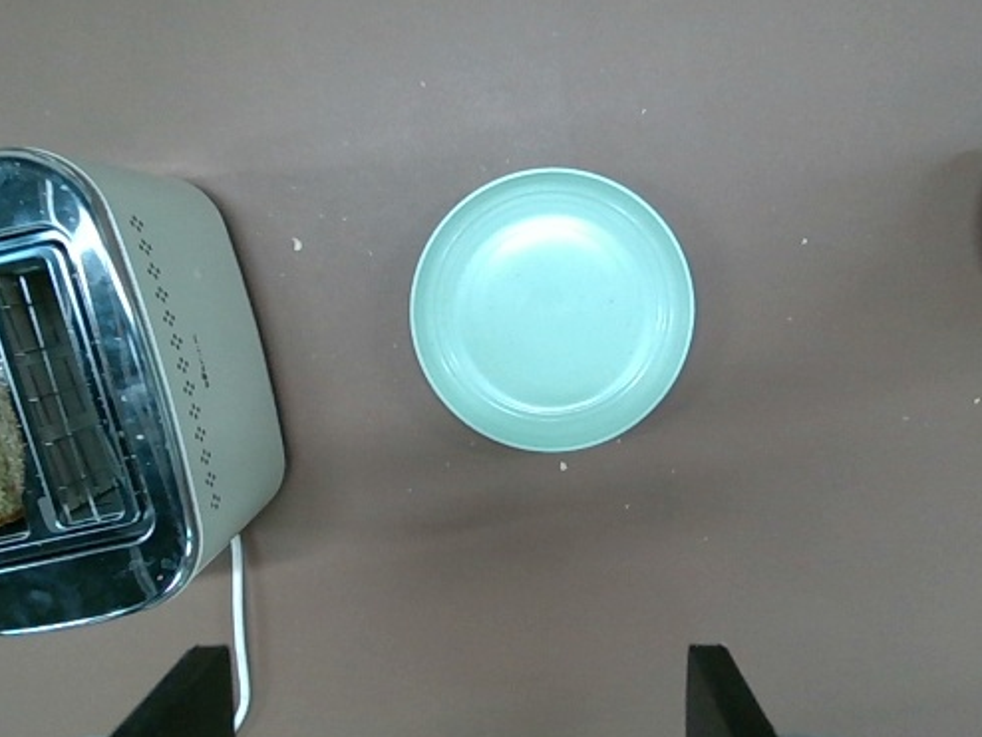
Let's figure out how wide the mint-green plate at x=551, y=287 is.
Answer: 7.8 in
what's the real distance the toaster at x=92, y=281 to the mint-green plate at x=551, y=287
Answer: 11.5 in
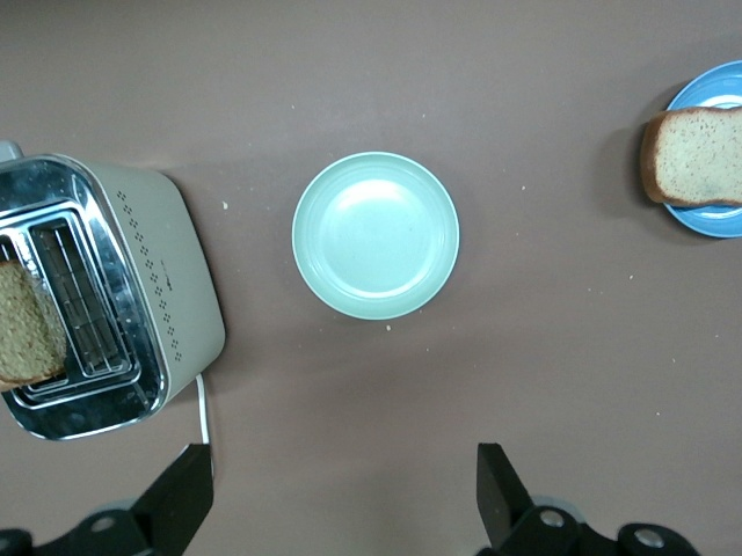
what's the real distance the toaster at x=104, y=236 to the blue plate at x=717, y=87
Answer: 25.9 in
